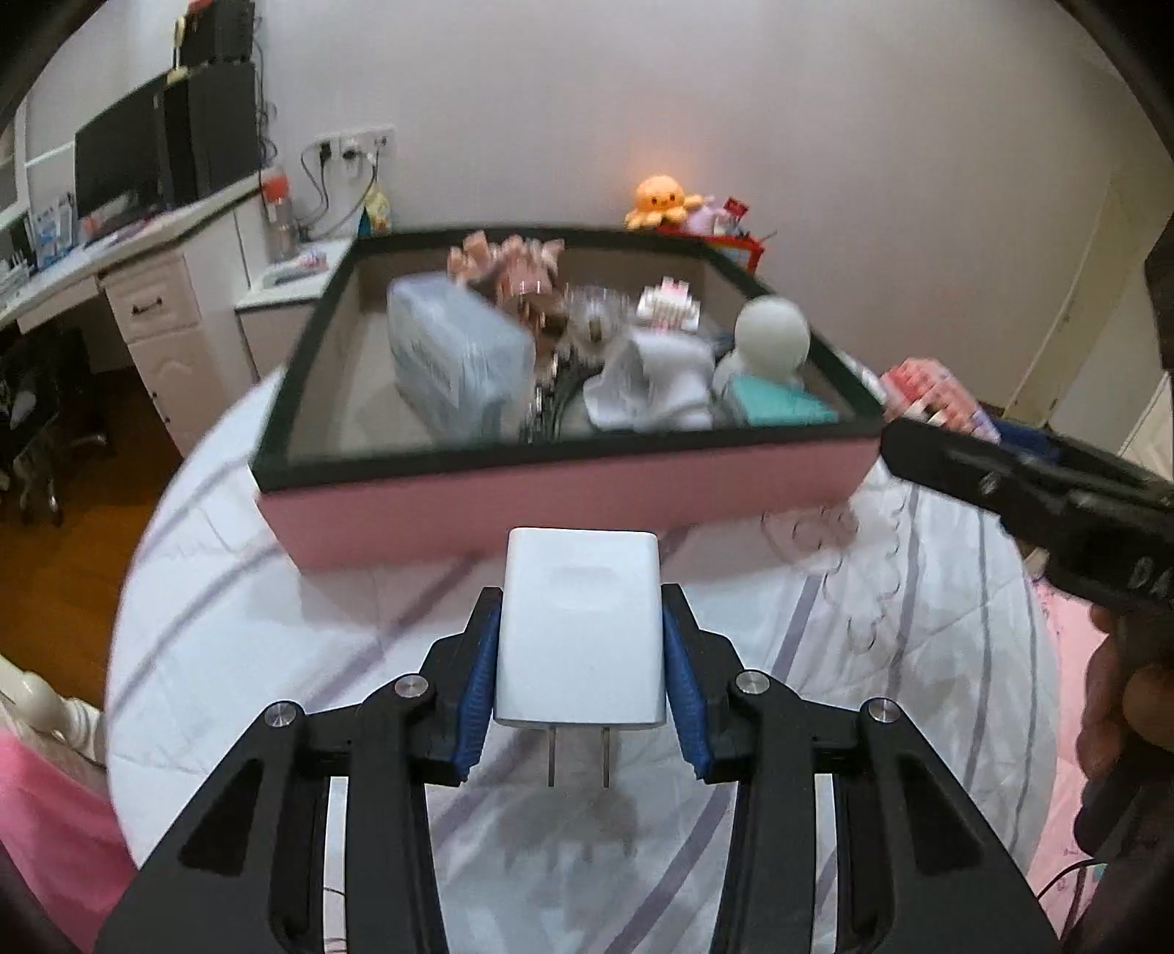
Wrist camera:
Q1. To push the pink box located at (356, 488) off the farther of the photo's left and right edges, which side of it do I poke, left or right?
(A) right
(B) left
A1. B

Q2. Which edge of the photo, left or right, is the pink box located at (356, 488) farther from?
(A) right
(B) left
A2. A

